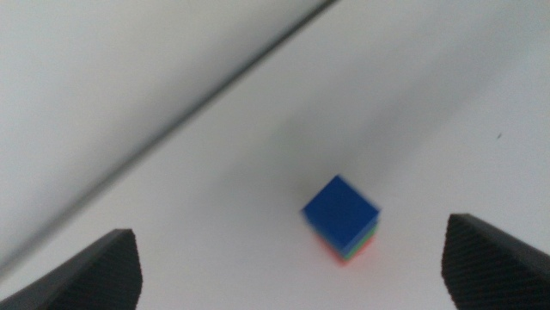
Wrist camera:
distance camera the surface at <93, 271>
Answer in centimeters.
9.4 cm
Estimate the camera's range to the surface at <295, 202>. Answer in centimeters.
50.4 cm
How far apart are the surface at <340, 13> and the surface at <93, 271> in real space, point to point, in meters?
0.592 m
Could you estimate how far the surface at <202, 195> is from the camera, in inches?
20.8 in
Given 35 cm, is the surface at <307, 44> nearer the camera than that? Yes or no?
no
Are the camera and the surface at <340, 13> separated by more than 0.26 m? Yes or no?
yes
